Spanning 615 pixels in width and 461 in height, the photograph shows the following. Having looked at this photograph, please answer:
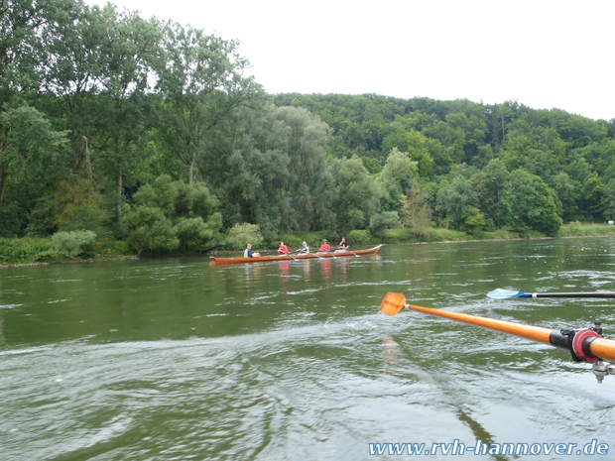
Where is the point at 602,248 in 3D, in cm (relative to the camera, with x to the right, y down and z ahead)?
(2161, 131, 3353)

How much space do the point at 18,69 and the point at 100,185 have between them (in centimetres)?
975

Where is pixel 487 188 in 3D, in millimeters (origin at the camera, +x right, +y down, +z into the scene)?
(27429, -6347, 69750)

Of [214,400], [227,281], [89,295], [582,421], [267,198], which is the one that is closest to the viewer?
[582,421]

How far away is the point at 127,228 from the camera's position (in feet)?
123

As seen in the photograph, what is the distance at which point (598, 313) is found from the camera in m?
9.37

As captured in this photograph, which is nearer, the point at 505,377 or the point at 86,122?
the point at 505,377

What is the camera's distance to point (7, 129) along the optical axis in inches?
1280

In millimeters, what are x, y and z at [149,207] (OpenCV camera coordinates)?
(-12862, -1855, 37219)

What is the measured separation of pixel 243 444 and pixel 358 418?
1.21m

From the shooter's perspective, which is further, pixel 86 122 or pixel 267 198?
pixel 267 198

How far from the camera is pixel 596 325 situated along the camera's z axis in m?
3.63

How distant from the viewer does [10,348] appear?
7.98 metres

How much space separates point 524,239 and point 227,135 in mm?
42365

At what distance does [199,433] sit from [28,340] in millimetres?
5744

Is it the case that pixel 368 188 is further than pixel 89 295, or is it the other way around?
pixel 368 188

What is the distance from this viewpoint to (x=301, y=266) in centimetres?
2444

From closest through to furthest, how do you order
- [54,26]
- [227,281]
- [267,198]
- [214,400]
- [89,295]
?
[214,400] → [89,295] → [227,281] → [54,26] → [267,198]

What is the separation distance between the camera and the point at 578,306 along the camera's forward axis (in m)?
10.3

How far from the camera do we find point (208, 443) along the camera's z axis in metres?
4.36

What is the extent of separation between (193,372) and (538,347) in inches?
205

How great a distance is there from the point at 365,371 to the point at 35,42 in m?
35.1

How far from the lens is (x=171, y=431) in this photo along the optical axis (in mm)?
4613
